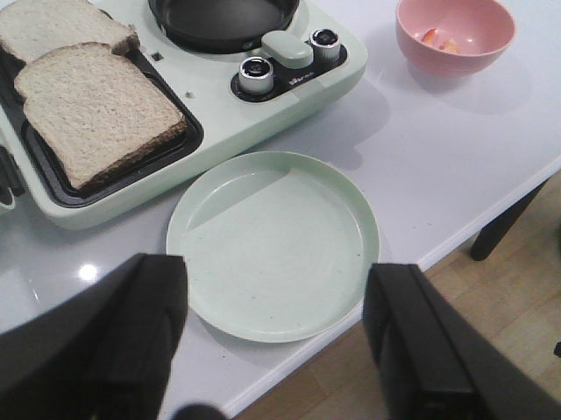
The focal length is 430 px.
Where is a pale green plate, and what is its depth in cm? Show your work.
Pixel: (273, 241)
Endpoints: (238, 156), (313, 335)
Apparent size = √((313 − 238)² + (335 − 156)²) = 194 px
Actual size ≈ 18.0 cm
Distance = focal length × actual size ÷ apparent size = 430 × 18.0 ÷ 194 = 39.9 cm
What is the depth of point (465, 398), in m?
0.071
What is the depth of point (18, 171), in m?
0.366
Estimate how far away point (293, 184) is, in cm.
42.2
